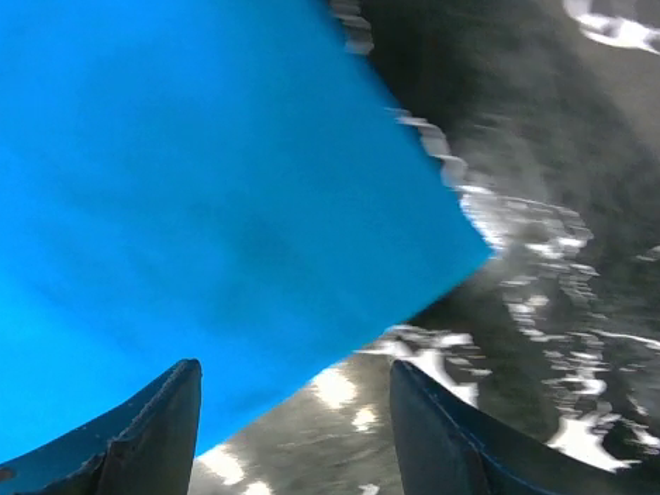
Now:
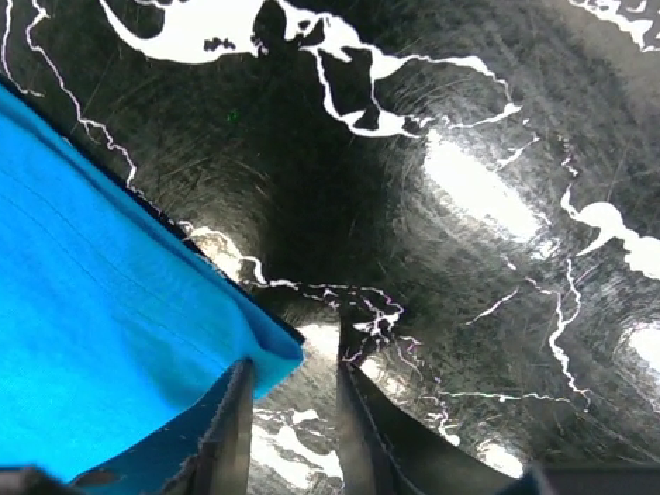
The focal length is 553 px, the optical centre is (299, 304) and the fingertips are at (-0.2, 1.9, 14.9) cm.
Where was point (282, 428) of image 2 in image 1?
[428, 351]
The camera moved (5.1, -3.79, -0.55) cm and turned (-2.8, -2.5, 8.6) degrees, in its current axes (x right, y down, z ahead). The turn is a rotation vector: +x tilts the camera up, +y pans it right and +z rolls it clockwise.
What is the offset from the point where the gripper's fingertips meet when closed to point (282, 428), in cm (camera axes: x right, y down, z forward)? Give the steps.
Match in image 1: (428, 351)
Lens distortion: small
Corrected for the turn = (428, 351) rotated by (2.8, 2.5, -8.6) degrees = (457, 303)
Parallax in x = 457 − 282 = 175 px
Pixels from centre = 457 − 299 = 158 px
Depth = (focal length × move right − pixels from centre × move ahead) / parallax = (553 × 5.1 − 158 × (-0.55)) / 175 = (2820.3 − (-86.9)) / 175 = 2907.2 / 175 = 16.6 cm
Right of the camera = (x − centre x) × depth / focal length = (282 − 299) × 16.6 / 553 = -0.5 cm
Down from the camera = (y − centre y) × depth / focal length = (428 − 304) × 16.6 / 553 = 3.7 cm
Offset = (right, down, depth) − fingertips = (-0.5, 3.7, 16.6) − (-0.2, 1.9, 14.9) = (-0.3, 1.8, 1.7) cm
Between the fingers? no
